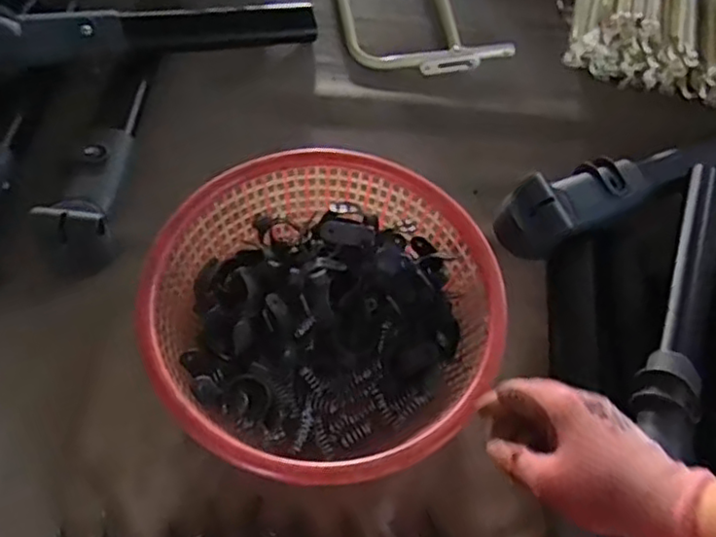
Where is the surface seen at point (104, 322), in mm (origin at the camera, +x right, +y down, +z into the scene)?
(-243, 52, 631)

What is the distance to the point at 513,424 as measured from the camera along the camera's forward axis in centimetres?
47.1

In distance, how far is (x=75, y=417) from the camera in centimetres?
59.5

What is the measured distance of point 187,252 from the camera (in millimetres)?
606

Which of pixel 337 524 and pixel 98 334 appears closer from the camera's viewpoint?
pixel 337 524

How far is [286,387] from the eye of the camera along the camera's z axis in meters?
0.602

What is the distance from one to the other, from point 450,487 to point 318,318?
0.189 metres

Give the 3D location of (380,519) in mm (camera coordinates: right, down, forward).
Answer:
(19, 212, 561)

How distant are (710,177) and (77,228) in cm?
62.7

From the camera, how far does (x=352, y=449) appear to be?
58.7 centimetres

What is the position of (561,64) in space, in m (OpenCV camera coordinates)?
(0.255, -0.256, 0.839)

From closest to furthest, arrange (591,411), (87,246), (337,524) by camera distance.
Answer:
(591,411)
(337,524)
(87,246)

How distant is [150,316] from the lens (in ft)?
1.773

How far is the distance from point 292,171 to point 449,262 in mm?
174

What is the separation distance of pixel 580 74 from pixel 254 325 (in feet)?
1.729

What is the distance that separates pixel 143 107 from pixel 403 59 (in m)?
0.320

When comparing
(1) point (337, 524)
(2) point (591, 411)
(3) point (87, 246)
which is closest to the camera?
(2) point (591, 411)

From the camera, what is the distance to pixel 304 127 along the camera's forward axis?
2.584 ft

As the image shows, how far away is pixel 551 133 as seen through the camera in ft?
2.544

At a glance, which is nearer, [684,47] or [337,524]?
[337,524]

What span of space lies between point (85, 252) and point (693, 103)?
71.0cm

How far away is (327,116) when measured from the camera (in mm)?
790
